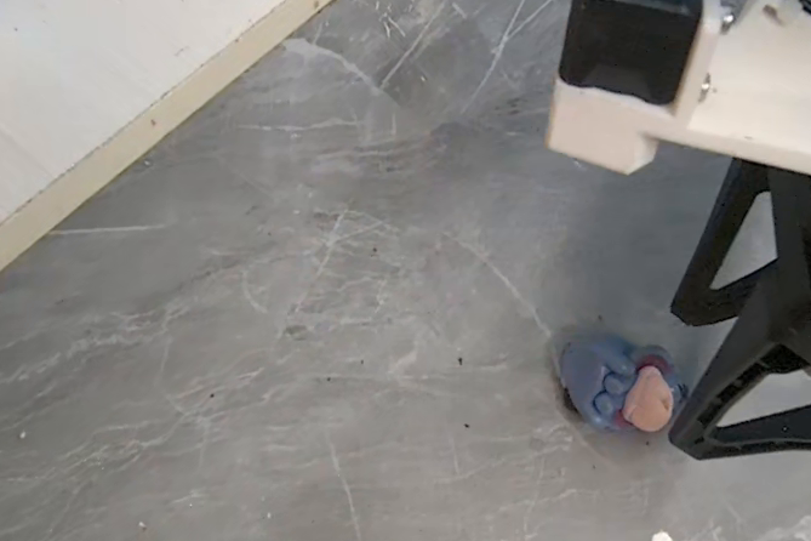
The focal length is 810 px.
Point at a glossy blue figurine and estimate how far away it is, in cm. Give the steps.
Pixel: (621, 381)
Edges: (605, 430), (632, 345)
Apparent span = sqrt((632 - 605)^2 + (430 - 345)^2) = 89 px
Physical span ≈ 3.1 cm
Depth = focal length * physical span / apparent span = 810 * 3.1 / 89 = 28.2 cm
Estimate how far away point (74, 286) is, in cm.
30.9
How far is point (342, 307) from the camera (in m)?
0.324
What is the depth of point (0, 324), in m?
0.298
